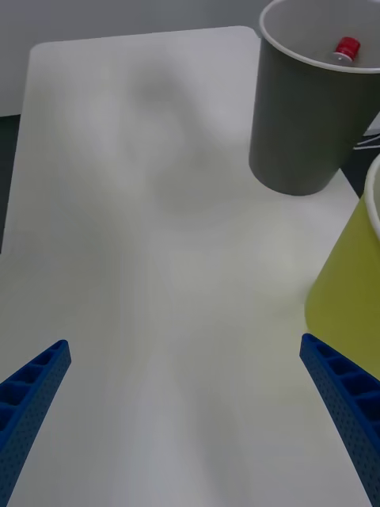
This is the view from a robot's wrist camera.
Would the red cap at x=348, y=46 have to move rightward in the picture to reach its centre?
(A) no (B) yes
(A)
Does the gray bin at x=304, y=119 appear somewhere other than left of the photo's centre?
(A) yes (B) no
(A)
